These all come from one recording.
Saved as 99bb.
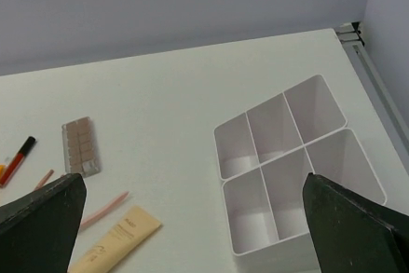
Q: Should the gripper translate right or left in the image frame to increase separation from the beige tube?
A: right
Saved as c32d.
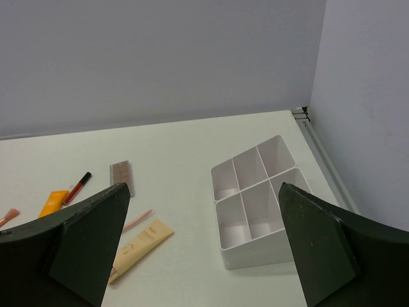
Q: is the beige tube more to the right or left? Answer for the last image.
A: left
